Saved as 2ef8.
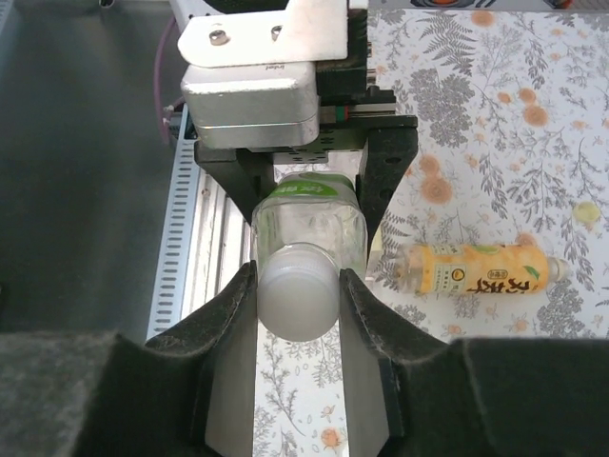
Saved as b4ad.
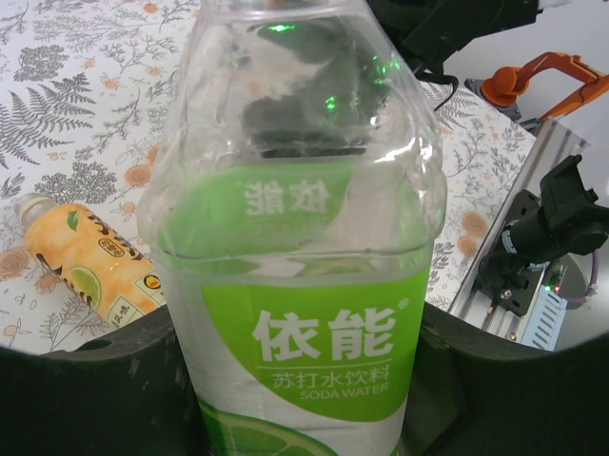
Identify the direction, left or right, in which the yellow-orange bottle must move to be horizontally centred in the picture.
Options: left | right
right
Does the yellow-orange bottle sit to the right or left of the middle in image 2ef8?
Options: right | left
right
